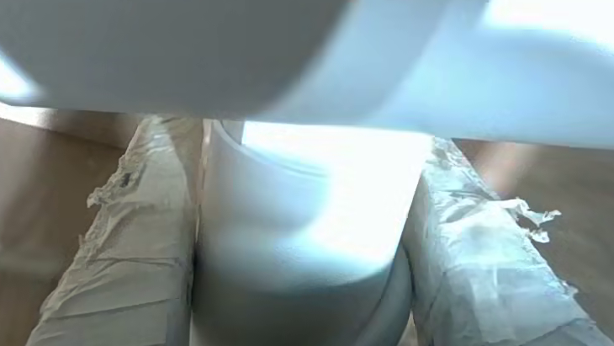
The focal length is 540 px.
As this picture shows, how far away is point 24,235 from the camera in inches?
11.46

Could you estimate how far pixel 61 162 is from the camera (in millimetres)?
337

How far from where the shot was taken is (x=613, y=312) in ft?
1.193

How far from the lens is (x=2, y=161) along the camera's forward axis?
315mm

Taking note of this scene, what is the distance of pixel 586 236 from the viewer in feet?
1.270

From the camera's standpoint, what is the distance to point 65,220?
0.310 m

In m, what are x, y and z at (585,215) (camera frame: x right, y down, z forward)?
(0.188, 0.028, 0.391)

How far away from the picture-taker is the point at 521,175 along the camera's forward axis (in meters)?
0.430

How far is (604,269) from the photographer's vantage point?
0.373 meters

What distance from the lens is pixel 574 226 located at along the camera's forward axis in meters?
0.395
